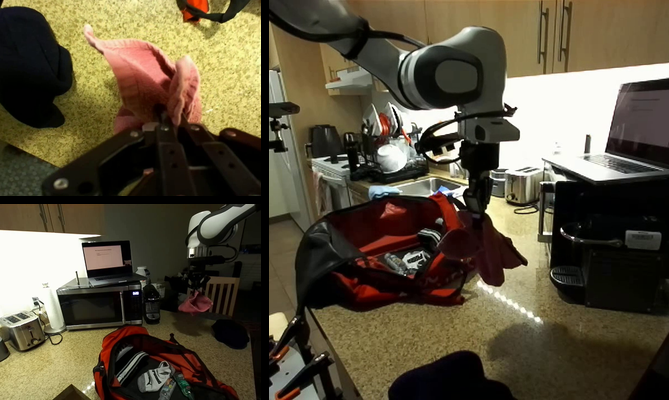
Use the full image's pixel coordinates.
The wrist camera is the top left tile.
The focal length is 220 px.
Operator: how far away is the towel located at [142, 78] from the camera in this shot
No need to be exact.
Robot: 16 centimetres
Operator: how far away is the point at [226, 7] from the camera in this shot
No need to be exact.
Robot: 39 centimetres
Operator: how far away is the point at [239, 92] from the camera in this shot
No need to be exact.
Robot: 44 centimetres
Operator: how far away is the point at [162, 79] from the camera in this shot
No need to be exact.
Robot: 16 centimetres
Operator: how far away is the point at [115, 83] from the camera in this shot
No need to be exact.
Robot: 44 centimetres
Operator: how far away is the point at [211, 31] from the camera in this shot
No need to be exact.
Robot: 40 centimetres
